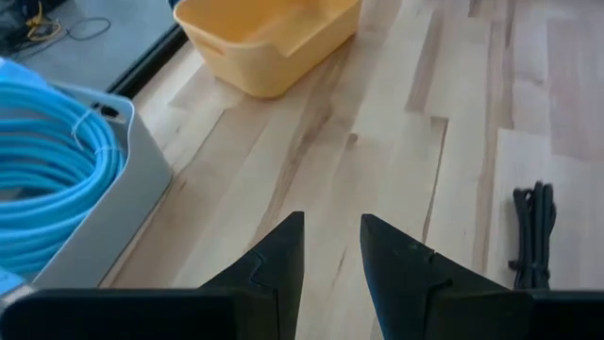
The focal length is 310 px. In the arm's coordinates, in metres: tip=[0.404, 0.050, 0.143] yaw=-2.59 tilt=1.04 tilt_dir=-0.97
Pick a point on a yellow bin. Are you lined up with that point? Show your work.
Yellow bin: pixel (240, 26)
Where the gripper would land if it went straight down: (335, 320)
Gap right in the image ≈ -0.101 m
Gap up in the image ≈ 0.343 m
Image right, in the arm's axes = (cos(yaw), sin(yaw)) = (cos(-2.59), sin(-2.59)) = (-0.852, -0.524)
Image up, in the arm's axes = (-sin(yaw), cos(yaw)) = (0.524, -0.852)
Move = gap right * image right + gap up * image up = -0.101 * (-0.852, -0.524) + 0.343 * (0.524, -0.852) = (0.266, -0.239) m
Target = tip + move = (0.404, 0.050) + (0.266, -0.239) = (0.670, -0.189) m
Distance to move = sqrt(0.266^2 + (-0.239)^2) = 0.358 m
Lined up (within 0.02 m)? 0.358 >= 0.02, so no
